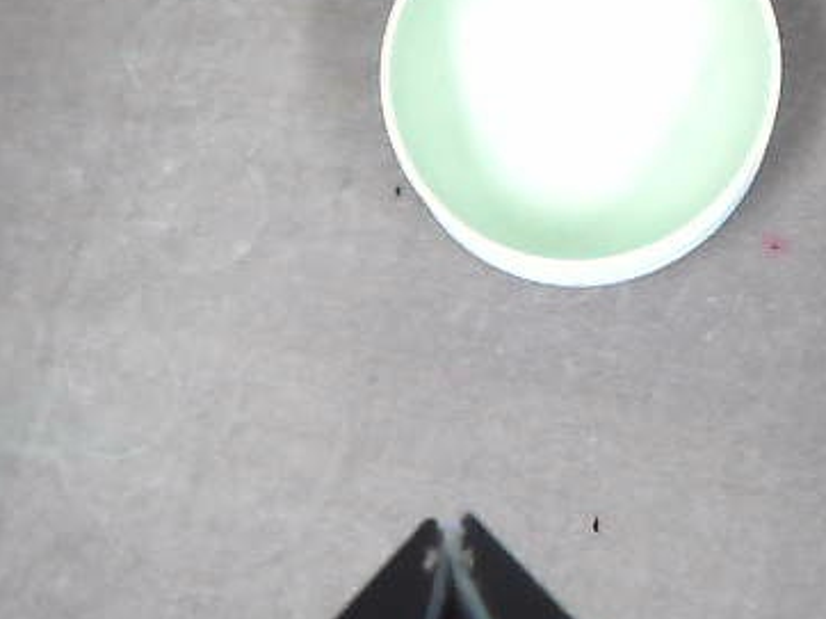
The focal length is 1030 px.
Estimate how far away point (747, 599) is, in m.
0.397
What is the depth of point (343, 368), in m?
0.440
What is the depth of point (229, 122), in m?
0.468
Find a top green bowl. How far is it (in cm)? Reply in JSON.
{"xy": [582, 76], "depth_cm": 43.1}
